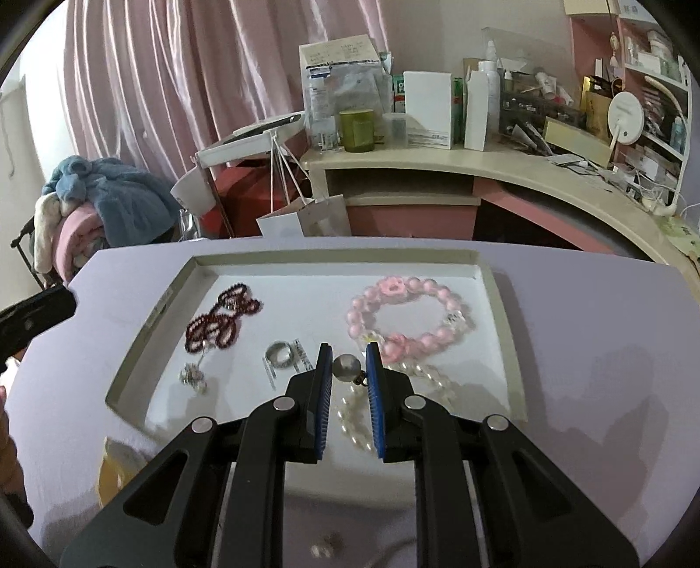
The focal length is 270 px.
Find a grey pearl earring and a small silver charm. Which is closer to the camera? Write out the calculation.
Grey pearl earring: at (347, 366), depth ≈ 11.4 cm
Small silver charm: at (193, 376), depth ≈ 18.3 cm
Comparison: 11.4 < 18.3
Closer to the camera: grey pearl earring
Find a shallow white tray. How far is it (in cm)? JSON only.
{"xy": [495, 297], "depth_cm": 18.5}
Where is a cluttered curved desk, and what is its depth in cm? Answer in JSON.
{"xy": [503, 171], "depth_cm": 44.9}
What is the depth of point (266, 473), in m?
0.049
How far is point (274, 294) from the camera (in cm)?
24.2
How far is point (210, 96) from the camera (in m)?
0.673
